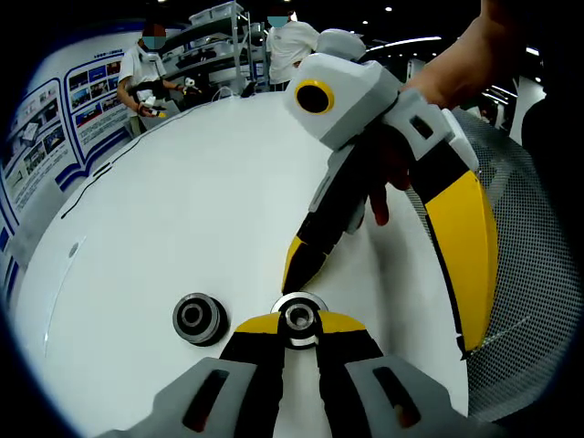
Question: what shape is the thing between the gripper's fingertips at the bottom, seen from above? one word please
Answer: round

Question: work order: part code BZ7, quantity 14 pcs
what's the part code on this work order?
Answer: the part code is BZ7.

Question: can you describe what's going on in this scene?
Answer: a gripper with yellow-tipped fingers is closing on a small round part on a table, while a second handheld gripper reaches in from the right. another round part sits nearby, and in the background there are people, shelves and wall posters.

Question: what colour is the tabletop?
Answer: it's white

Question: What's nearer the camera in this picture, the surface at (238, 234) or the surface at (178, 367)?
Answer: the surface at (178, 367)

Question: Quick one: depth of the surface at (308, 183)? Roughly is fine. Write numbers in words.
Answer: two hundred sixty-five millimetres

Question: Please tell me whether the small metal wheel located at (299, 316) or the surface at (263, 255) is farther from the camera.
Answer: the surface at (263, 255)

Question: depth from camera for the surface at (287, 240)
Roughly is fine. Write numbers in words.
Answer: one hundred ninety-five millimetres

